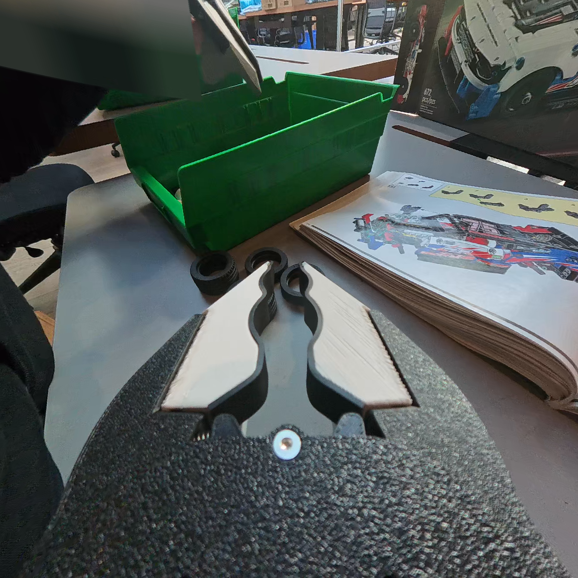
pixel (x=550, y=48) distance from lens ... 30.9 cm
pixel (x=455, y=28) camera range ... 38.6 cm
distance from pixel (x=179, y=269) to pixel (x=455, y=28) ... 56.4 cm
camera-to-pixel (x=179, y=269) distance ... 26.5 cm
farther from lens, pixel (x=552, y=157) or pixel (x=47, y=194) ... pixel (x=47, y=194)
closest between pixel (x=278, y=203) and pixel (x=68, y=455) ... pixel (x=68, y=455)
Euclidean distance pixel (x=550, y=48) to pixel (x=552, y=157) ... 13.1 cm
